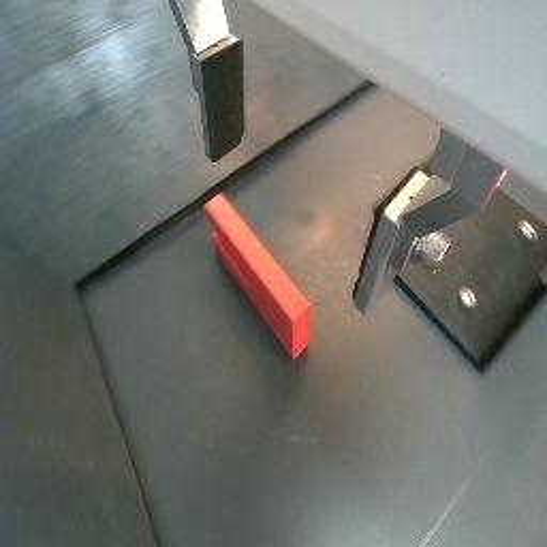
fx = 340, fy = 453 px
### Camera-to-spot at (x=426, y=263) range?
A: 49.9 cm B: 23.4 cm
B: 23.4 cm

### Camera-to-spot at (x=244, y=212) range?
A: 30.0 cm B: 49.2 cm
A: 30.0 cm

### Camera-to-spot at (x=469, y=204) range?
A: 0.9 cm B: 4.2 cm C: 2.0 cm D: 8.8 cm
D: 8.8 cm

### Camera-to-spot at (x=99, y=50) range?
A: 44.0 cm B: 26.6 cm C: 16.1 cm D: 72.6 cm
B: 26.6 cm

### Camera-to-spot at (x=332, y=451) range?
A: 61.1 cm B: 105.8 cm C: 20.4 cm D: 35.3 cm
C: 20.4 cm

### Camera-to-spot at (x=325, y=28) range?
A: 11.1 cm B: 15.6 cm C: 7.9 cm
C: 7.9 cm

